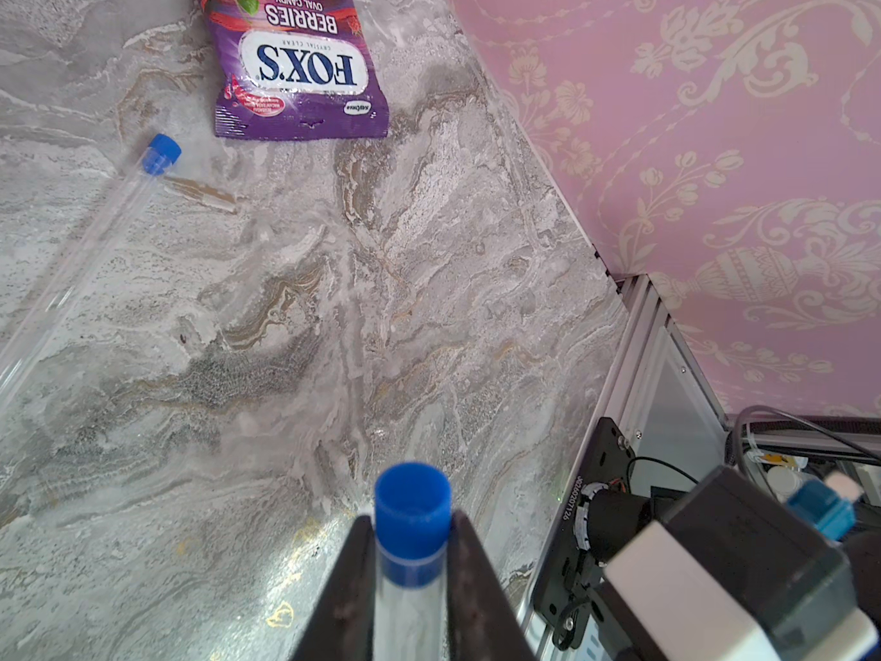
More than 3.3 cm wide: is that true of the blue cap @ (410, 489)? No
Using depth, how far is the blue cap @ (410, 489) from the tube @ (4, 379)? Roughly 23.0 cm in a straight line.
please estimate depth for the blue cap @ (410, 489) Looks like 8.6 cm.
